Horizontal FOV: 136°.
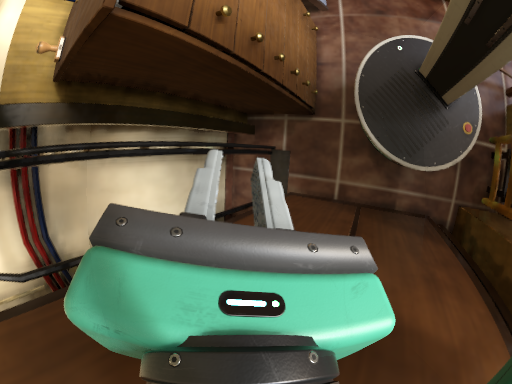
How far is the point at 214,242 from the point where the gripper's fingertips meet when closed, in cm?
10.0

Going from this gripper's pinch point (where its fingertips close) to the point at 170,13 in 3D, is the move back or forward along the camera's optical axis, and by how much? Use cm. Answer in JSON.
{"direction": "forward", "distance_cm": 8.5}

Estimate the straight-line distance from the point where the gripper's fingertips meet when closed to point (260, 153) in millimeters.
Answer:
997

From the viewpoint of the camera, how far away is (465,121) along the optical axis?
0.521 m

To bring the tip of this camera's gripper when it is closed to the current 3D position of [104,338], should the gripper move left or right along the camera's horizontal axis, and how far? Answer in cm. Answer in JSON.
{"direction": "left", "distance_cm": 2.9}

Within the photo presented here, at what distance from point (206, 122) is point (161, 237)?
928 millimetres

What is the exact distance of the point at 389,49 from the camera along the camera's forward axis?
0.621 m

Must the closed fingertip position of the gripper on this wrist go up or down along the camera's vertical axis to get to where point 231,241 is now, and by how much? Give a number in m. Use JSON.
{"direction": "down", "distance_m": 0.037}

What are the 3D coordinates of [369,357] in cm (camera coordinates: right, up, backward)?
(14.9, -21.8, -19.7)

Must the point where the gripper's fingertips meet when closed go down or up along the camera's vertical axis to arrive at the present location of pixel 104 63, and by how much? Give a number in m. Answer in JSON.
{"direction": "up", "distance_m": 0.276}

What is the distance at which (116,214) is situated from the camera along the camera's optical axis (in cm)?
6.7

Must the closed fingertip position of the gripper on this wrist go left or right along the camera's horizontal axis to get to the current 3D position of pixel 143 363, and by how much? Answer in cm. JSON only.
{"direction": "left", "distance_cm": 1.6}

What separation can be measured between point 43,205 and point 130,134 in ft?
1.454

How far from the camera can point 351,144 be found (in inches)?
40.34

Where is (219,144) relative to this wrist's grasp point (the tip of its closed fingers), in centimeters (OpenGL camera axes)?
(-13.1, 16.9, -67.6)

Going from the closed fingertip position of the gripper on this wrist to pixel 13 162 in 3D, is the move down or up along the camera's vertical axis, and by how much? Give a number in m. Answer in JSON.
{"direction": "up", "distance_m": 0.047}

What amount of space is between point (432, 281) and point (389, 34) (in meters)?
1.184

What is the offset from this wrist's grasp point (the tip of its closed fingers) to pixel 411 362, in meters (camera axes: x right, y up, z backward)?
(0.222, -0.248, -0.006)

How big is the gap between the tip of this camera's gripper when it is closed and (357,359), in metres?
0.280

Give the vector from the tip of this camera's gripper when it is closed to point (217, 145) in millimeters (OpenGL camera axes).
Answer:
(-138, 164, -668)
